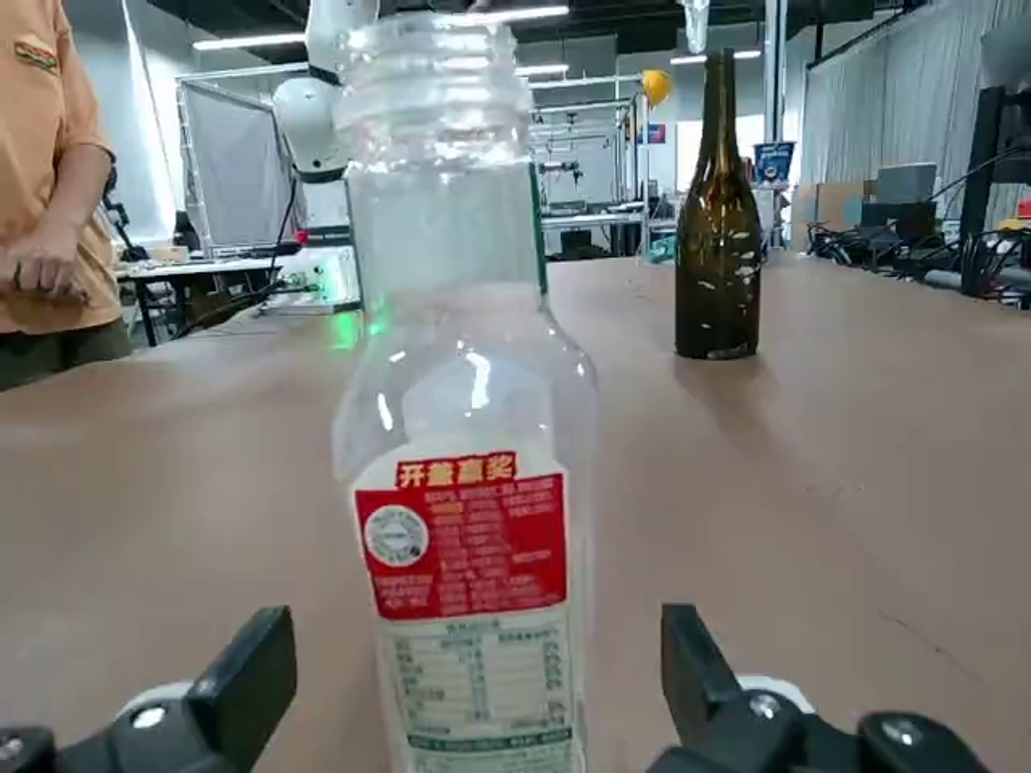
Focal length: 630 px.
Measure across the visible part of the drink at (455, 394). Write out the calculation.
Physical size ≈ 5.3 cm
Edges: (349, 392), (595, 397)
Size in the image = sqrt((595 - 349)^2 + (397 - 392)^2) = 246 px
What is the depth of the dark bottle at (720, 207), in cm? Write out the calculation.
Physical size ≈ 29.4 cm
Edges: (716, 359), (725, 49)
Size in the image = sqrt((725 - 716)^2 + (359 - 49)^2) = 310 px
Distance from the camera = focal length * physical size / size in the image = 630 * 29.4 / 310 = 59.7 cm
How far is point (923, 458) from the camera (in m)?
0.382
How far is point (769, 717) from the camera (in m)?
0.091
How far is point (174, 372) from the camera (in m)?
0.753
